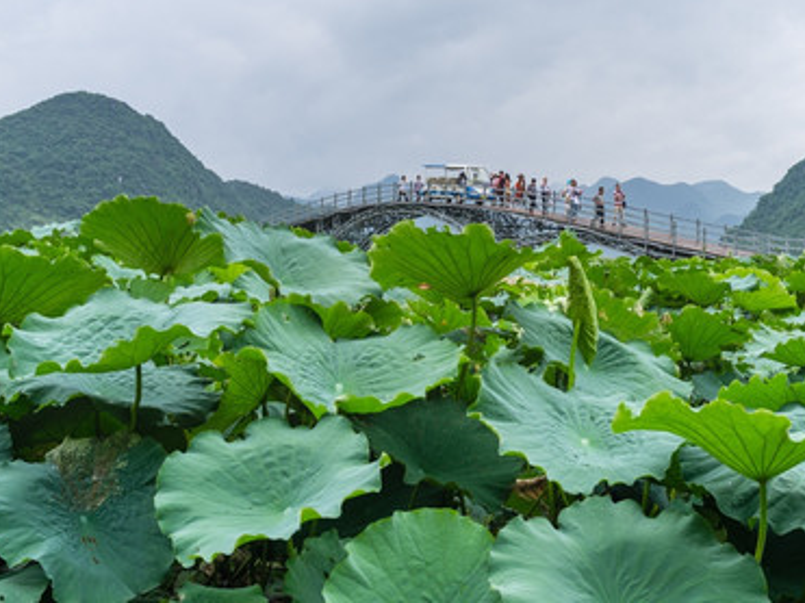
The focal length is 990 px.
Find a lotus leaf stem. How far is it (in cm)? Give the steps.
Position in the image: (762, 519)
Opposite edges: (760, 562), (762, 480)
Apparent size = √((762 − 760)² + (562 − 480)²) = 82 px
True size ≈ 15.9 cm
Distance = focal length × true size / apparent size = 990 × 15.9 / 82 = 192.0 cm
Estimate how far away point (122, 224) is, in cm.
211.9
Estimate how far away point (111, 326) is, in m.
2.029
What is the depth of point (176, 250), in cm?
214.7
